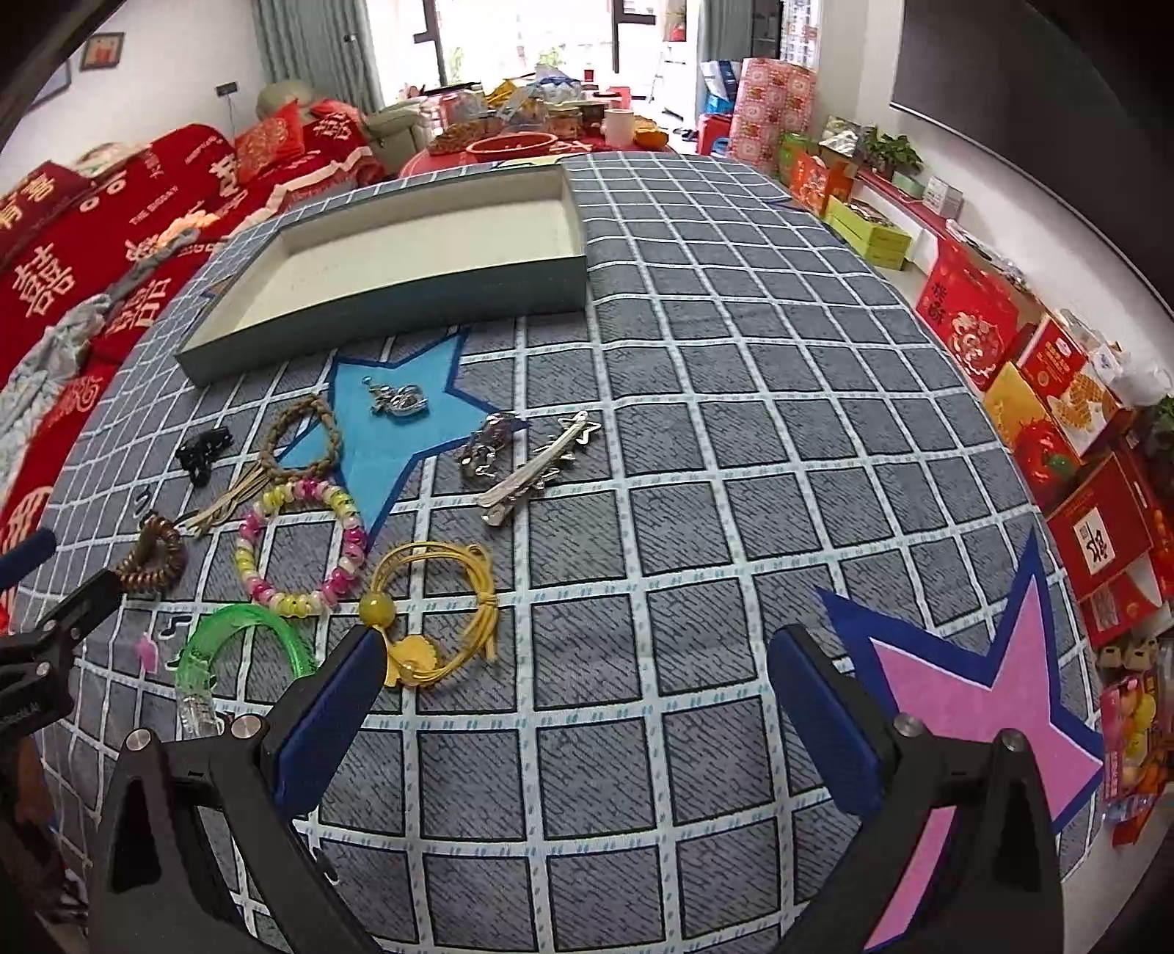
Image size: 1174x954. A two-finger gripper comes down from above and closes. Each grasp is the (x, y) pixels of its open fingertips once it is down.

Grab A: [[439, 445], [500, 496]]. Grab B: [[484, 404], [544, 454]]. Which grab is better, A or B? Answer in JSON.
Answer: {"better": "B", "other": "blocked"}

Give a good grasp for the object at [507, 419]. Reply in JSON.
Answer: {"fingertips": [[471, 428], [522, 465]]}

